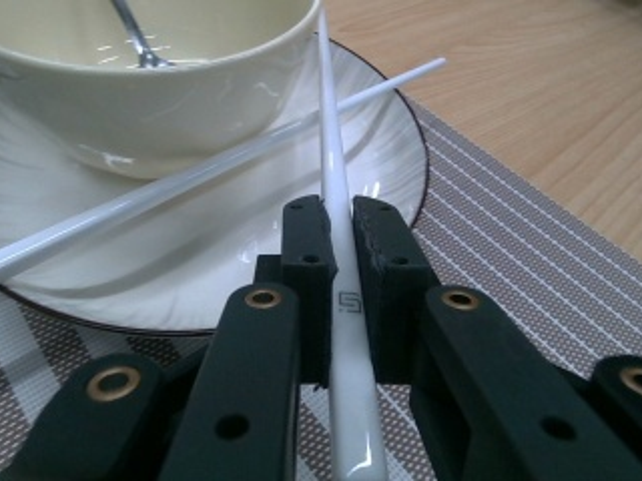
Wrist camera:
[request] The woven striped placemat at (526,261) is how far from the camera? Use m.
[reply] That's 0.193m.
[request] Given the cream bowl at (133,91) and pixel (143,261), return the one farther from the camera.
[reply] Pixel (143,261), by depth.
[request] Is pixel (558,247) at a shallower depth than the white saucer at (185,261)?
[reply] nope
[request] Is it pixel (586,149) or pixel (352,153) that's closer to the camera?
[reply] Going with pixel (352,153).
